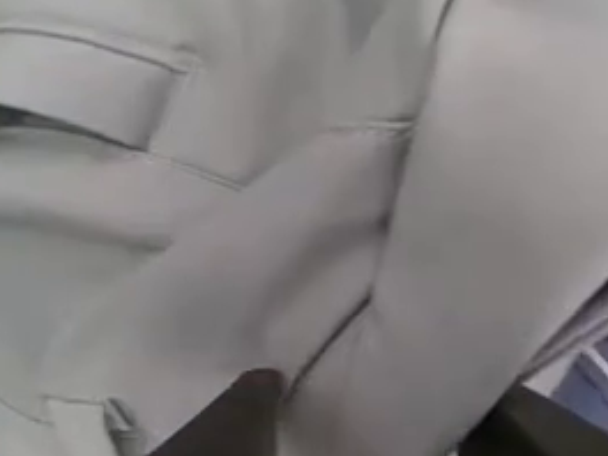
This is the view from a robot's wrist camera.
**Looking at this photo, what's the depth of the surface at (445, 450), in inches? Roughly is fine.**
About 4 in from the camera.

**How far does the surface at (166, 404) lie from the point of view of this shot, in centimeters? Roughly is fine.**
Estimated at 13 cm.

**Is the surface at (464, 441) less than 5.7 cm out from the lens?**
no

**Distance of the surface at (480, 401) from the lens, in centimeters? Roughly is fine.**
Looks like 9 cm.

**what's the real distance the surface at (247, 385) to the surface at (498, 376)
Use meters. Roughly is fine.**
Roughly 0.03 m.

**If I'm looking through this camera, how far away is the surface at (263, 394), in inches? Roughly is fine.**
I'd say 4 in.

